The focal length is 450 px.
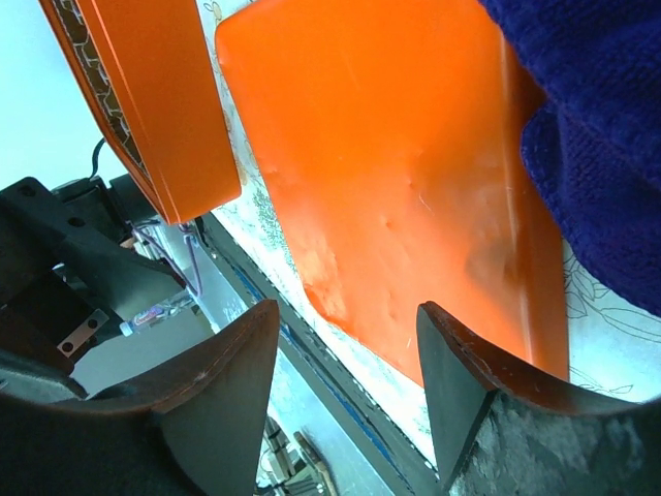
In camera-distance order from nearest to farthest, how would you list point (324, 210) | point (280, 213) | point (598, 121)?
point (598, 121)
point (324, 210)
point (280, 213)

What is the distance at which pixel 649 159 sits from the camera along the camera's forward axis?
0.063 metres

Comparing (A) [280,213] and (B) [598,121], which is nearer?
(B) [598,121]

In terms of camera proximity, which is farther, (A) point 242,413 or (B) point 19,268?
(B) point 19,268

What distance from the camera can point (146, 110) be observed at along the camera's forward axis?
269mm

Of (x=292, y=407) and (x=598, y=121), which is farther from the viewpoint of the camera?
(x=292, y=407)

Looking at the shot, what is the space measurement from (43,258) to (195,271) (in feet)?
1.607

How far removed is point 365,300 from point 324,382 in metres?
0.191

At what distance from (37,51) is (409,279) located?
2.479 ft

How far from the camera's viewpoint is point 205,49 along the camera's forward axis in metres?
0.271

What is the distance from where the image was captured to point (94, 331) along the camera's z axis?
0.279 metres

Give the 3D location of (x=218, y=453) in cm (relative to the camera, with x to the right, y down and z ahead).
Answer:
(-2.1, 3.8, 8.4)

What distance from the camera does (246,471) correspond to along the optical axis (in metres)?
0.105

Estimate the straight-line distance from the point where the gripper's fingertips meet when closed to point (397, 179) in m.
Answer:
0.052

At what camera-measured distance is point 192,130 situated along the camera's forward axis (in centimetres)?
29.4

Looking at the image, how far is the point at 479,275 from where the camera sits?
0.147 m

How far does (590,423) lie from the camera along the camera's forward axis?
0.043 meters

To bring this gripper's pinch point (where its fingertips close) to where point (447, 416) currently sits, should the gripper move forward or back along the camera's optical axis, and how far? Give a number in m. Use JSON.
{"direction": "back", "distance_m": 0.046}

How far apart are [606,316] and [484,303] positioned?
0.039 metres

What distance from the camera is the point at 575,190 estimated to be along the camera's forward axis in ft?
0.325

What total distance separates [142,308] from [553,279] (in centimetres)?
22.8

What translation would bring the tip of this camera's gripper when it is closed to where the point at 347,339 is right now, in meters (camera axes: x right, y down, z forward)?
(0.006, 0.044, 0.163)

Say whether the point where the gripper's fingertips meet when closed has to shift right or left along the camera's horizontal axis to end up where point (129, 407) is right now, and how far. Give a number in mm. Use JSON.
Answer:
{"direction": "left", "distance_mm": 32}

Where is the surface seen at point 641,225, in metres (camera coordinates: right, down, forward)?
(0.062, -0.004, 0.086)

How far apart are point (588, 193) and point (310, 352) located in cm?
34.0

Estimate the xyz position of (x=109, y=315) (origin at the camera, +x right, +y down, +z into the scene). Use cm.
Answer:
(-13.9, 4.3, 28.7)

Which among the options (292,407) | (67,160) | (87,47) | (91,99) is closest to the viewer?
(87,47)
